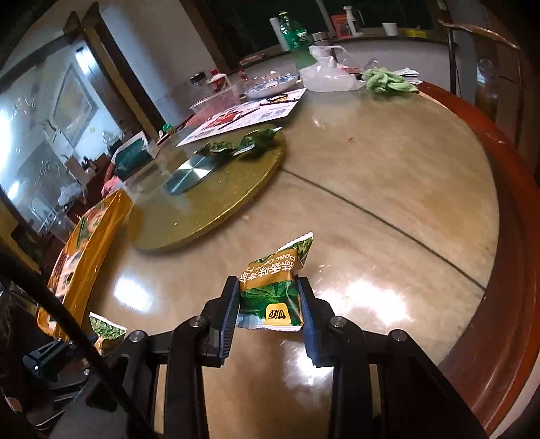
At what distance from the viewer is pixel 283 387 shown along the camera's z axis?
0.375ft

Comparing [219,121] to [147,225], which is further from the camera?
[219,121]

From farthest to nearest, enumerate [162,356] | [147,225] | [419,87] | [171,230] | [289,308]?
[419,87] → [147,225] → [171,230] → [289,308] → [162,356]

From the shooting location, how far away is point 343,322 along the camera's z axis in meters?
0.073

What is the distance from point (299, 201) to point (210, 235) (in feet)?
0.369

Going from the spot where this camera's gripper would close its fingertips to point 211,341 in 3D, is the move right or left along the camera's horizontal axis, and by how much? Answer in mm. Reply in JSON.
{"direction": "left", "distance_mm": 22}

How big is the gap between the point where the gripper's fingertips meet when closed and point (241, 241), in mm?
97

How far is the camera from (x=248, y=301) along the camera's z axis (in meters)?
0.109

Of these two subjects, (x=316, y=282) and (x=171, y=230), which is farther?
(x=171, y=230)

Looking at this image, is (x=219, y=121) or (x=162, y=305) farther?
(x=219, y=121)

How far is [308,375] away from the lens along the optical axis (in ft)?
0.376

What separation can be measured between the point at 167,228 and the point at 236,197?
0.108 m

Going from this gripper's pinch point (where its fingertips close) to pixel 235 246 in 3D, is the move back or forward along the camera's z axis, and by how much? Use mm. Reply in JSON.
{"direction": "forward", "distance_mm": 90}

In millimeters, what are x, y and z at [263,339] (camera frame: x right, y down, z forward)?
(-3, 85, 144)

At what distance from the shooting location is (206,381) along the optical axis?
133 mm

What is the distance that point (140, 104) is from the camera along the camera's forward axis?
1354 mm

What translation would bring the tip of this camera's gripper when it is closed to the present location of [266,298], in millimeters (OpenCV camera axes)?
(-2, 0, -24)

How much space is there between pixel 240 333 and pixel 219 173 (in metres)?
0.225

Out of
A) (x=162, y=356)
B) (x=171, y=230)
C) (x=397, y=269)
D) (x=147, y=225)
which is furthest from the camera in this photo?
(x=147, y=225)

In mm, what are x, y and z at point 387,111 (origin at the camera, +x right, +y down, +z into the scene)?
(211, -205, 279)

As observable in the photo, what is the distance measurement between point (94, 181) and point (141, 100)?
2.813ft

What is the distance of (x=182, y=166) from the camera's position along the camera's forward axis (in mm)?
367

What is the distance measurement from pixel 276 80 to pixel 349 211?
0.621 meters

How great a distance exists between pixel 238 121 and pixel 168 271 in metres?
0.362

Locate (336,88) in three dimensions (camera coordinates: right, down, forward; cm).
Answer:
(15.1, -30.7, 36.2)

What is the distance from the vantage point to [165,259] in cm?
25.2

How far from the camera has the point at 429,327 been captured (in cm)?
9.9
